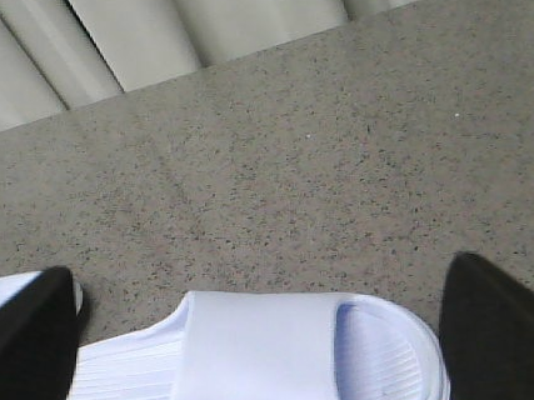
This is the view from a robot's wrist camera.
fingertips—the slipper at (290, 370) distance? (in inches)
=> 7.4 inches
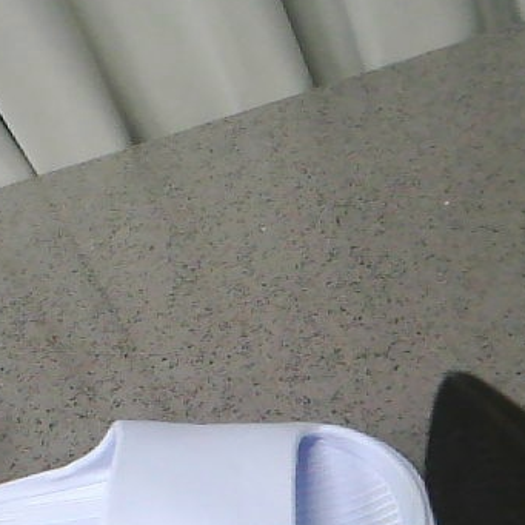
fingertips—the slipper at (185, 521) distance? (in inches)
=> 7.4 inches
